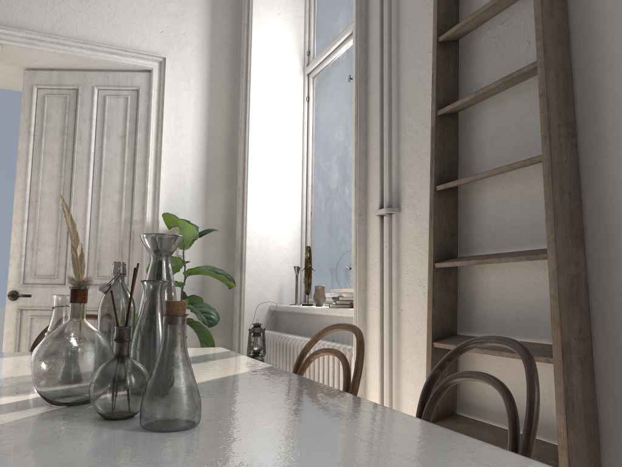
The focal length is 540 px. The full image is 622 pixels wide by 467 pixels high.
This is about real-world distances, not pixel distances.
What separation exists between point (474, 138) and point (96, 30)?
3542 mm

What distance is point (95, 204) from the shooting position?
4267 millimetres

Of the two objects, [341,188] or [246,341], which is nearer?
[341,188]

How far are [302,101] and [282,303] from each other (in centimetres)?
167

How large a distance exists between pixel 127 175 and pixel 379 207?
2715mm

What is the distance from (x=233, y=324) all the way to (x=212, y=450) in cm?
362

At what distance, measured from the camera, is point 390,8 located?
2.28 meters

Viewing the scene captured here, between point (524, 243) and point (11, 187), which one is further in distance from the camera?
point (11, 187)

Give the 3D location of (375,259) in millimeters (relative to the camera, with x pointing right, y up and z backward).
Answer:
(278, -92, -2337)

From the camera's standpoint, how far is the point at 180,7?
450cm

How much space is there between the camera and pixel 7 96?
125ft

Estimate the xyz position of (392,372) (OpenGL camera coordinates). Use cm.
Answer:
(32, -53, -211)

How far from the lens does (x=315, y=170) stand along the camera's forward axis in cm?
428

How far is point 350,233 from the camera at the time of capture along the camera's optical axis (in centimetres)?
367

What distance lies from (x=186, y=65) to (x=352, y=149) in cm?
174

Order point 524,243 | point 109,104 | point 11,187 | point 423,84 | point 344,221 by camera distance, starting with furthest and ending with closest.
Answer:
point 11,187, point 109,104, point 344,221, point 423,84, point 524,243

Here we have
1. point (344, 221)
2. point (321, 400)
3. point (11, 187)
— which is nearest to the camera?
point (321, 400)

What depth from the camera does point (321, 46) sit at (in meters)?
4.31

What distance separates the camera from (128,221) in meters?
4.25

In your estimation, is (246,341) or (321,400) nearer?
(321,400)

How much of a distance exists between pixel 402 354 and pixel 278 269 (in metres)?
2.24

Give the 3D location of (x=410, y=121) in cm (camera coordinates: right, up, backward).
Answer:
(40, 46, -214)

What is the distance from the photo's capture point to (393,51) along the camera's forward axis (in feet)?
7.52
